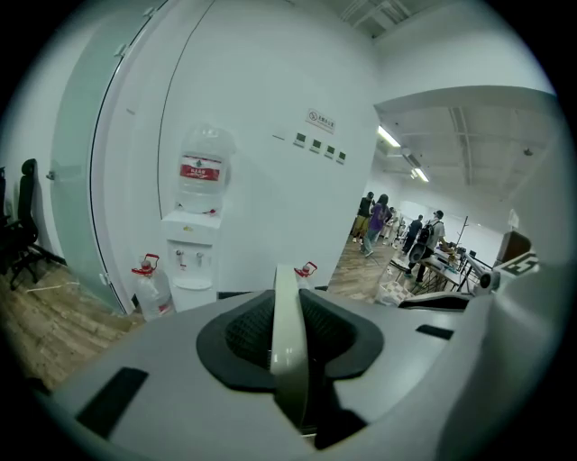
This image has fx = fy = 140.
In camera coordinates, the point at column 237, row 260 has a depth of 100.2 cm.
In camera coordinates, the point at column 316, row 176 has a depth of 97.6 cm.
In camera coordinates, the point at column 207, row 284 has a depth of 69.1 cm.
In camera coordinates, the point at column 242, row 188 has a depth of 83.4 cm.
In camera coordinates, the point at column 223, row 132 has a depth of 51.1 cm.
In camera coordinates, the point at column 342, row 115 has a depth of 85.5 cm.
